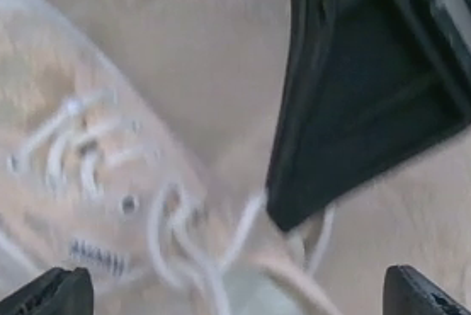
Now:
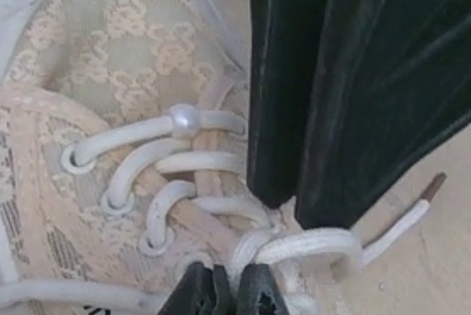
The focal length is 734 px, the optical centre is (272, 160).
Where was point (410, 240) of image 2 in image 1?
hidden
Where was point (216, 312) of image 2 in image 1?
on the gripper
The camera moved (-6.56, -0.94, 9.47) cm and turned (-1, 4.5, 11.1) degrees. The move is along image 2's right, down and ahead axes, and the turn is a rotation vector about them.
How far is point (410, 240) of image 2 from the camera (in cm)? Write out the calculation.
Same point in image 1: hidden, so can't triangulate
Depth ≈ 27.7 cm
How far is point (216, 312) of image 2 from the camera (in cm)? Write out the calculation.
Same point in image 1: it moves with the camera, so can't triangulate
Depth ≈ 11.4 cm
